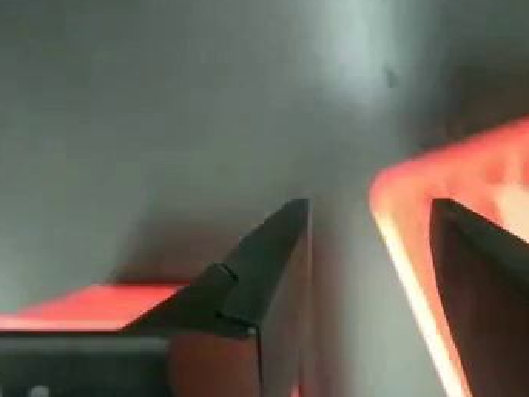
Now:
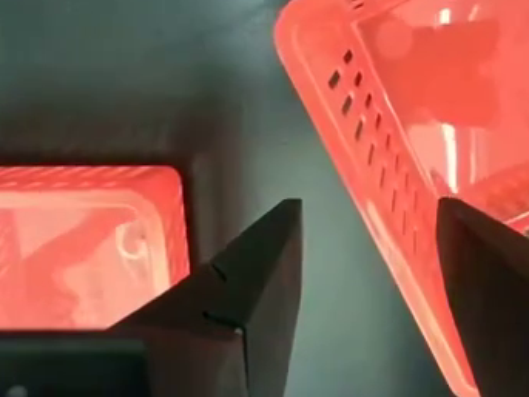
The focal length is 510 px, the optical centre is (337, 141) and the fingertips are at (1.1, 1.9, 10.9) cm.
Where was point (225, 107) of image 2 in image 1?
[329, 254]
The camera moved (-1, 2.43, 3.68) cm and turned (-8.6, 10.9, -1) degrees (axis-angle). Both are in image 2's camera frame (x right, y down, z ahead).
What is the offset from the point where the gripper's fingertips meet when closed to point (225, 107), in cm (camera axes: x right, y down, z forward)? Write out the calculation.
Same point in image 1: (329, 254)
Lens distortion: small
Corrected for the turn = (329, 254) rotated by (8.6, -10.9, 1) degrees = (230, 176)
Shift in y = 176 - 107 = 69 px
Pixels from centre = 176 - 141 = 35 px
Depth = (focal length * move down - pixels from centre * move ahead) / shift = (510 * 2.43 - 35 * 3.68) / 69 = (1239.3 - 128.8) / 69 = 1110.5 / 69 = 16.1 cm
Right of the camera = (x - centre x) * depth / focal length = (225 - 337) * 16.1 / 510 = -3.5 cm
Down from the camera = (y - centre y) * depth / focal length = (107 - 141) * 16.1 / 510 = -1.1 cm
Offset = (right, down, depth) - fingertips = (-3.5, -1.1, 16.1) - (1.1, 1.9, 10.9) = (-4.6, -3.0, 5.2) cm
Would closing now pinch that exact spot? no
